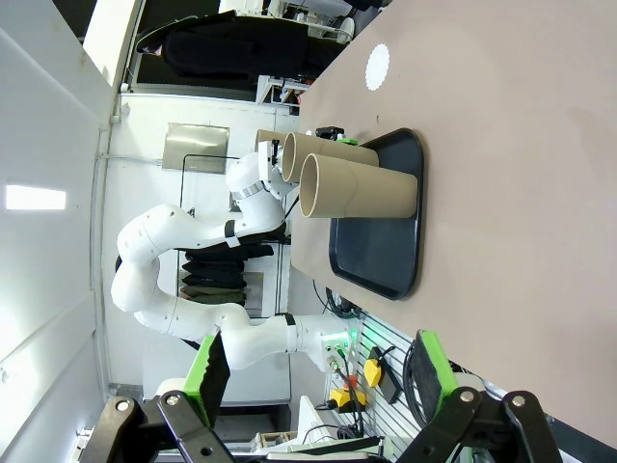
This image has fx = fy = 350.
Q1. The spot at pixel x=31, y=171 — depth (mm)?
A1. 2120 mm

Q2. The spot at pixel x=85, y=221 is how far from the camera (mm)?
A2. 3377 mm

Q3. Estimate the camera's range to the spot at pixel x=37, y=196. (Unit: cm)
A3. 226.1 cm

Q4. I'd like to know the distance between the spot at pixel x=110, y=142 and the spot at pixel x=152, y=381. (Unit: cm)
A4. 313.0 cm

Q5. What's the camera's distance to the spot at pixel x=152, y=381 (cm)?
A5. 401.5 cm

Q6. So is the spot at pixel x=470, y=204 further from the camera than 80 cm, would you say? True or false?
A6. false

